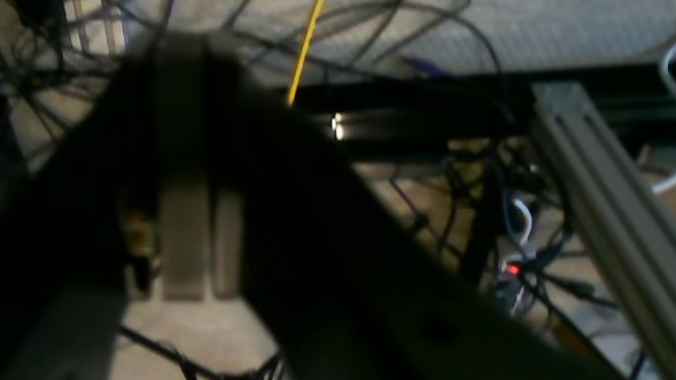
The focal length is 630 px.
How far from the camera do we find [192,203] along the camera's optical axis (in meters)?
0.093

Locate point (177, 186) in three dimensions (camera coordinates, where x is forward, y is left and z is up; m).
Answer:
(0.092, 0.024, 0.000)

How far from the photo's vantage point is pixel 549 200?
89.2cm

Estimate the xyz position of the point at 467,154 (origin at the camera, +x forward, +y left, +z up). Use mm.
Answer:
(871, -160, 49)

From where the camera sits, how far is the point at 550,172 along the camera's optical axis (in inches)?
31.28

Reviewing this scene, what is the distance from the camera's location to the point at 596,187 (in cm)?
74.5

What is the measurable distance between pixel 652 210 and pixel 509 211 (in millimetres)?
245

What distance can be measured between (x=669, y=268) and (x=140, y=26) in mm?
585

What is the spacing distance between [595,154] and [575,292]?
10.91 inches

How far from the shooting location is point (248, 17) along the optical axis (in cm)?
70.8

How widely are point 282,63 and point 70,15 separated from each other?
26.1 centimetres

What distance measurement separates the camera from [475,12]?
750 millimetres

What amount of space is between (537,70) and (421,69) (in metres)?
0.141

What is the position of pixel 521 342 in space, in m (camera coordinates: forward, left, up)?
(0.066, -0.016, -0.014)

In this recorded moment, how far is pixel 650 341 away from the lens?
2.210ft

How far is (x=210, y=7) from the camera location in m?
0.689

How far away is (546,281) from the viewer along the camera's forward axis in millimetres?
987

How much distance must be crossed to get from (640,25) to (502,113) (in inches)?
7.09
